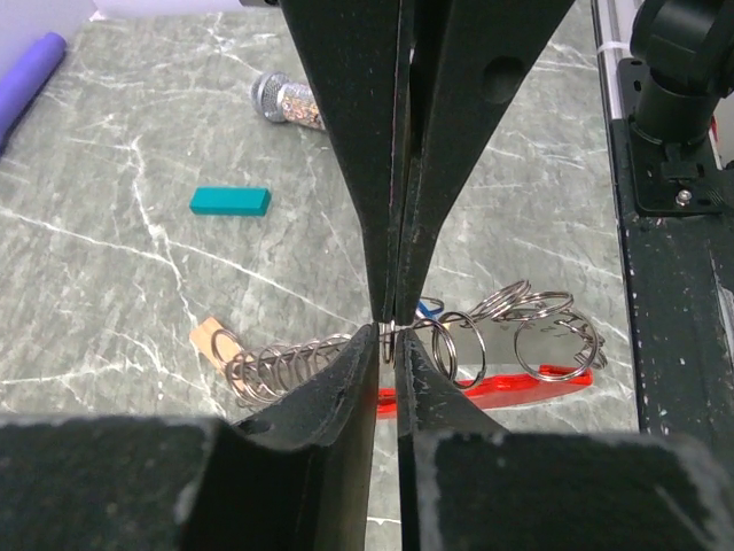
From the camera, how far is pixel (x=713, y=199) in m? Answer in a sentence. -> Pixel (x=713, y=199) has a depth from the camera of 0.385 meters.
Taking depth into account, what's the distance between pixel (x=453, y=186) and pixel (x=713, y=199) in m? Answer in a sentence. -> From pixel (x=453, y=186) to pixel (x=713, y=199) it is 0.390 meters.
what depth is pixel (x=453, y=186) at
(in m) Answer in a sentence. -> The distance from the camera to pixel (x=453, y=186) comes out to 0.106 meters.
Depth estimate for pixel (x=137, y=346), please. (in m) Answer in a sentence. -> The depth of pixel (x=137, y=346) is 0.440 meters.
